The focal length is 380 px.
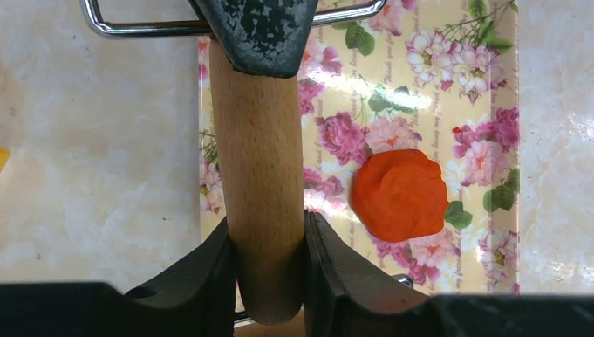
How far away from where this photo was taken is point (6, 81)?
0.801 ft

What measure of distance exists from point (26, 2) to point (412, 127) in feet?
0.914

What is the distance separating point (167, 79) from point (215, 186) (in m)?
0.081

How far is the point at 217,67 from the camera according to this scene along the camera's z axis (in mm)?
90

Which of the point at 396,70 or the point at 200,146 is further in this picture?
the point at 396,70

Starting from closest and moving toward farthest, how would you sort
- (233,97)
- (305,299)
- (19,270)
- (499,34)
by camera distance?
1. (233,97)
2. (305,299)
3. (19,270)
4. (499,34)

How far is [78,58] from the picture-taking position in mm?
249

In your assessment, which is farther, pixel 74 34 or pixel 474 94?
pixel 474 94

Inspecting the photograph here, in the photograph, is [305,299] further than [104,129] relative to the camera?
No

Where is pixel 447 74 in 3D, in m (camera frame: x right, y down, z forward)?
(0.106, -0.066, 0.272)

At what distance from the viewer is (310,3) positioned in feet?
0.227

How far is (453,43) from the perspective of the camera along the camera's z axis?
27.3 cm

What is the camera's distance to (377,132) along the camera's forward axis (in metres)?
0.264

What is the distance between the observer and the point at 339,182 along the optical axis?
261 mm

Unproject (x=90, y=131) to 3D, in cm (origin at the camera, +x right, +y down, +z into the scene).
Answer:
(-14.2, -2.5, 25.0)

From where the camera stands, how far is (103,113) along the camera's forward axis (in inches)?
9.86

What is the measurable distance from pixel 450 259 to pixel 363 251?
64 mm

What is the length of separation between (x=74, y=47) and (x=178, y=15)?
0.244 ft

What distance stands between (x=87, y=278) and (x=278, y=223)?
0.209m

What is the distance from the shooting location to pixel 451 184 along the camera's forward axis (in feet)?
0.892

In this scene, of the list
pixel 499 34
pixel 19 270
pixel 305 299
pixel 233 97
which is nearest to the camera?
pixel 233 97

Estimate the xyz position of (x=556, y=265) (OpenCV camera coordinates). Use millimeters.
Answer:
(188, 71, 282)

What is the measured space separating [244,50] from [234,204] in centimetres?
4.9
